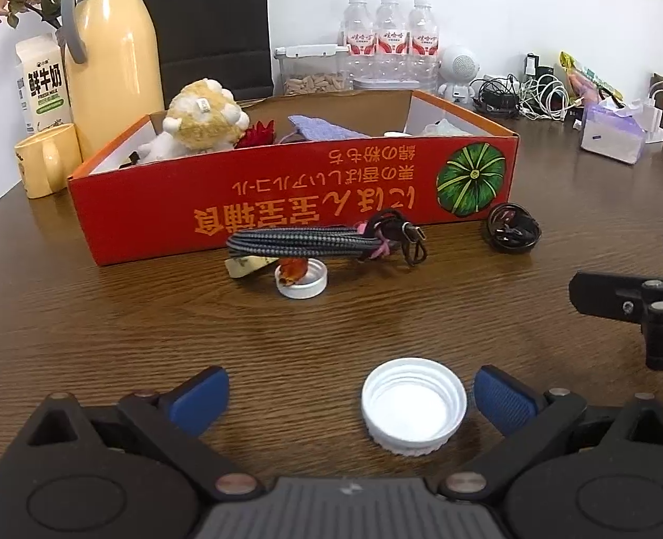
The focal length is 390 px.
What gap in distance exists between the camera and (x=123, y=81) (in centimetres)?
42.0

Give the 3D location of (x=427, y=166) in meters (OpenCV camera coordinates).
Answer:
(0.066, -0.072, 0.261)

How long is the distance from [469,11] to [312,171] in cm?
69.0

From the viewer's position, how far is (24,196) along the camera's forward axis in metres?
0.429

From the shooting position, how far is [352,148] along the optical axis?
0.244 m

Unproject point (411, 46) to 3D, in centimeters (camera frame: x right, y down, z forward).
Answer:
(14.5, -41.8, 64.0)

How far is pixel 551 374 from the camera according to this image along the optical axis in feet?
0.543

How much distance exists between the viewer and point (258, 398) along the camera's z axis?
6.53 inches

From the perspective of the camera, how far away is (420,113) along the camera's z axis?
0.428 meters

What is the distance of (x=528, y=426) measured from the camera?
0.075 m

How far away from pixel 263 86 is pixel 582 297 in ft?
1.903

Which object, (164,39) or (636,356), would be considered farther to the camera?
(164,39)

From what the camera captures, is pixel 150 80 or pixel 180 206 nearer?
pixel 180 206

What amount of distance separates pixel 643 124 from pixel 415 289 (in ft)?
2.586

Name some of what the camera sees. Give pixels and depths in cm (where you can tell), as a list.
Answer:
- red cardboard box (260, 201): 25.5 cm
- coiled black cable (513, 232)
- yellow jug (110, 43): 38.6 cm
- large white lid (413, 406): 14.4 cm
- plush toy (202, 125): 28.5 cm
- tissue pack (612, 138): 46.4 cm

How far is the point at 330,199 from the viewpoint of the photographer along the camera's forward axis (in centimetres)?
26.4

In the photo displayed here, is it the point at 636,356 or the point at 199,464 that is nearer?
the point at 199,464

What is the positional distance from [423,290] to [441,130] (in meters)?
0.134
